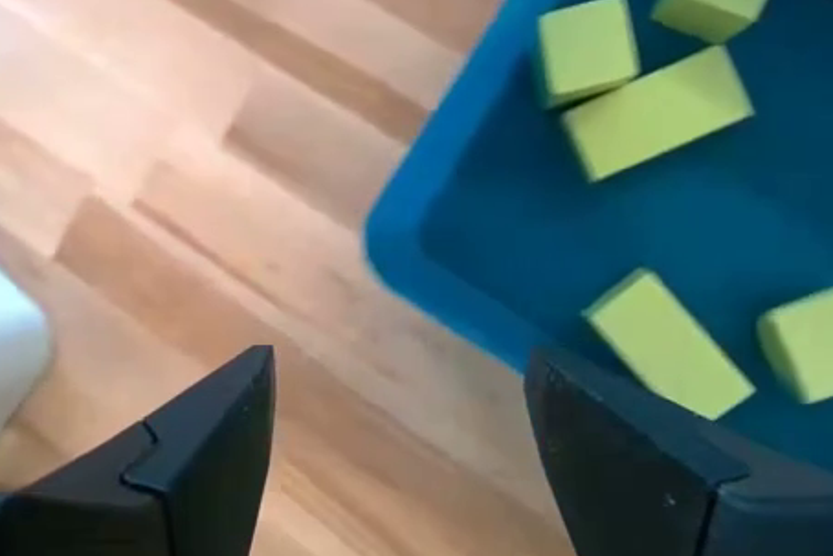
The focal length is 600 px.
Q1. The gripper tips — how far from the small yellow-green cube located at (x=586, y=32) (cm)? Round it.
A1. Approx. 16 centimeters.

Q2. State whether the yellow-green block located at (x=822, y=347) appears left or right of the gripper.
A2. Right.

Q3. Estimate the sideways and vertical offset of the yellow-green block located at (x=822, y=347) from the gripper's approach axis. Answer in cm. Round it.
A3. Right 16 centimeters / down 5 centimeters.

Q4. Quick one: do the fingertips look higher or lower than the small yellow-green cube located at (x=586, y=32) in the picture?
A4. Lower.

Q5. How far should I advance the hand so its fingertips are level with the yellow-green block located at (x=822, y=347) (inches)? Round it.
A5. Approx. 4 inches.

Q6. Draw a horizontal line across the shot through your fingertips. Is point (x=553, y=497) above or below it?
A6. Below.

